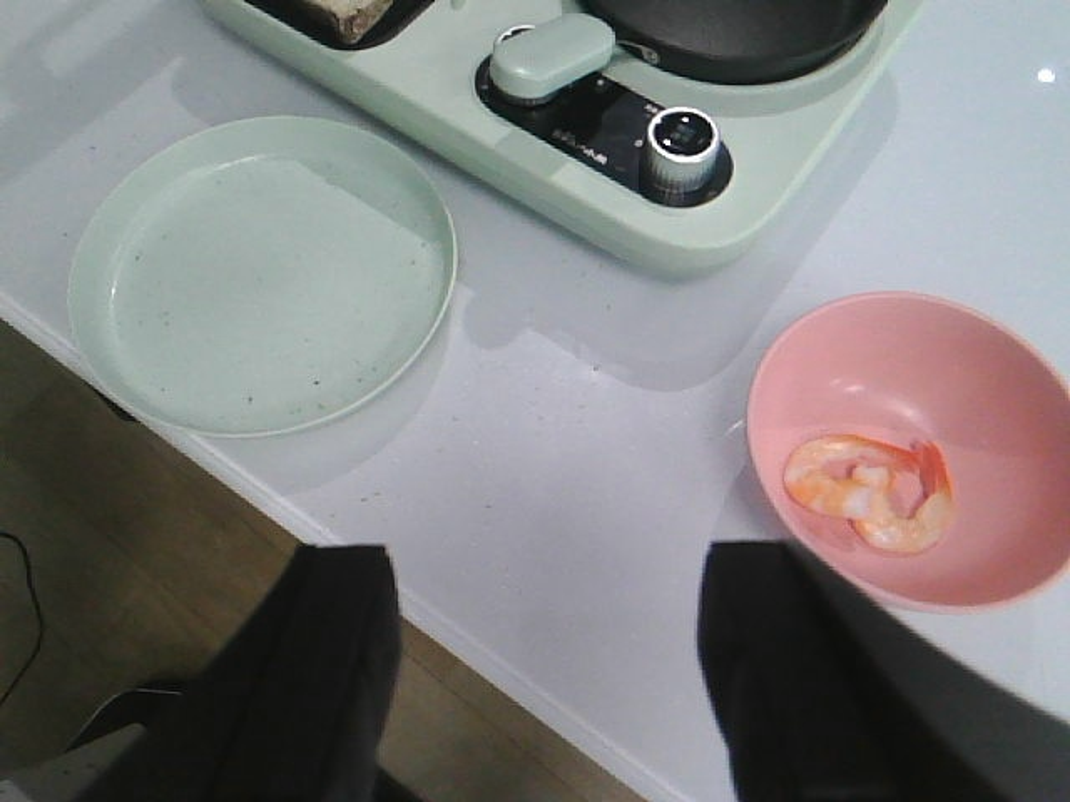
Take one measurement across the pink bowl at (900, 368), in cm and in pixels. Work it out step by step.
Real size ≈ 12.9 cm
Edges: (908, 293), (908, 605)
Size in pixels = 605 − 293 = 312 px
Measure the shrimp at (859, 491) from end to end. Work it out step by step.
Real size ≈ 7.1 cm
Edges: (786, 484), (951, 501)
Size in pixels = √((951 − 786)² + (501 − 484)²) = 166 px
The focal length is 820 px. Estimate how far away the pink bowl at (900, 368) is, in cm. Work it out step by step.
Depth = focal length × real size ÷ size in pixels = 820 × 12.9 ÷ 312 = 33.9 cm
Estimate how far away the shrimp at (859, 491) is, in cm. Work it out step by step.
Depth = focal length × real size ÷ size in pixels = 820 × 7.1 ÷ 166 = 35.1 cm
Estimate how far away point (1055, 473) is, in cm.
33.4
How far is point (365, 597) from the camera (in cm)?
9.9
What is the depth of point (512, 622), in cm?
34.9
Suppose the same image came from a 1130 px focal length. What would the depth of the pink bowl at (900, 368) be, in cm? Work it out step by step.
Depth = focal length × real size ÷ size in pixels = 1130 × 12.9 ÷ 312 = 46.7 cm
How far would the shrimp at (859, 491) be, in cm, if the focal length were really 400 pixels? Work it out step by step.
Depth = focal length × real size ÷ size in pixels = 400 × 7.1 ÷ 166 = 17.1 cm
